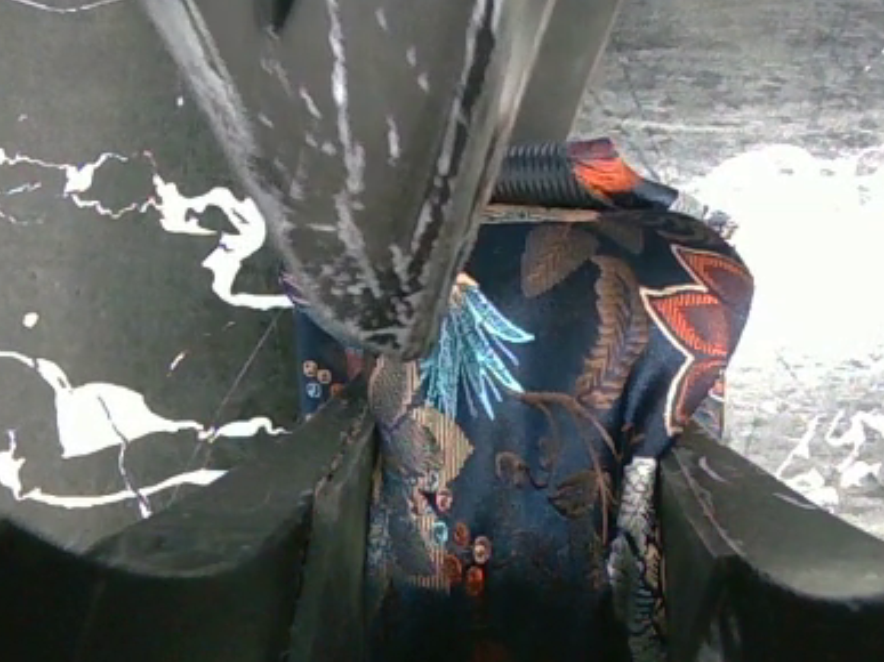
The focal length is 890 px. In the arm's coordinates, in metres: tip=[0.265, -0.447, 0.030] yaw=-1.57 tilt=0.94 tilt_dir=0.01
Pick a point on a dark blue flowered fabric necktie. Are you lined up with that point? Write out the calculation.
Dark blue flowered fabric necktie: at (604, 291)
Spot straight below the gripper: (521, 390)
Offset right in the image ~ 0.011 m
Offset up in the image ~ 0.014 m
Image right, in the arm's axes = (cos(yaw), sin(yaw)) = (cos(-1.57), sin(-1.57)) = (0.001, -1.000)
Image up, in the arm's axes = (-sin(yaw), cos(yaw)) = (1.000, 0.001)
Move = offset right * image right + offset up * image up = 0.011 * (0.001, -1.000) + 0.014 * (1.000, 0.001) = (0.014, -0.011) m
Goal = tip + move = (0.265, -0.447) + (0.014, -0.011) = (0.279, -0.458) m
Length of the move = sqrt(0.014**2 + (-0.011)**2) = 0.018 m
Lined up (within 0.02 m)? 0.018 < 0.02, so yes
